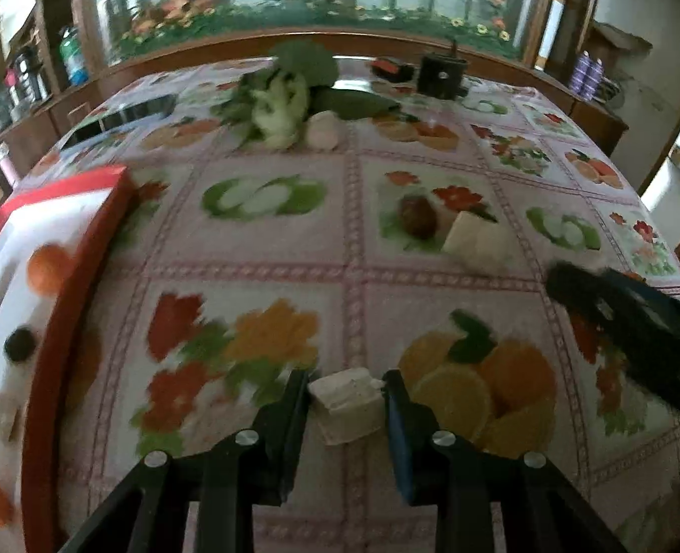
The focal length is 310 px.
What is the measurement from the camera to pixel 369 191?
202mm

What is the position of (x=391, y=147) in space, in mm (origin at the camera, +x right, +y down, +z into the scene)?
(43, -110, 243)

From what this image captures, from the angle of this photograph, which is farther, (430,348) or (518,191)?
(518,191)

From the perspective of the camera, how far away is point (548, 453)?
4.13 inches

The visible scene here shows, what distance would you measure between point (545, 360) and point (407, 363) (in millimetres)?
80

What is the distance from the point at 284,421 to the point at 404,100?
0.364 metres

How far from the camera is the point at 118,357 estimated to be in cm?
12.3

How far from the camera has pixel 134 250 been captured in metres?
0.165

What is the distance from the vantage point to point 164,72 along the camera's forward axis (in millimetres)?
412

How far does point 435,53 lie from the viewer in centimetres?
31.6

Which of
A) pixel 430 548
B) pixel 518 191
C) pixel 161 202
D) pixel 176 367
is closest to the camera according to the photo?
pixel 430 548

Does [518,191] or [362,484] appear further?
[518,191]

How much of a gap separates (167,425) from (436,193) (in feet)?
0.707

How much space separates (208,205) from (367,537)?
20.5 centimetres

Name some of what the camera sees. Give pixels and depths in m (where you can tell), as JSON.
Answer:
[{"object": "pale round vegetable", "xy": [324, 129], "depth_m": 0.219}, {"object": "black box", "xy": [441, 74], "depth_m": 0.319}, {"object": "pale white fruit chunk", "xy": [348, 405], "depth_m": 0.098}, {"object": "dark date-like fruit", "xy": [417, 215], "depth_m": 0.170}, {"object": "red-rimmed white tray", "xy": [73, 299]}]

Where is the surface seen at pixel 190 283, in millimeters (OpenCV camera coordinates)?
(-80, 3, 152)

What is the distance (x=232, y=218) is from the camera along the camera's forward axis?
0.595 feet

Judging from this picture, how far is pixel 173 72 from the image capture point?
40.4cm
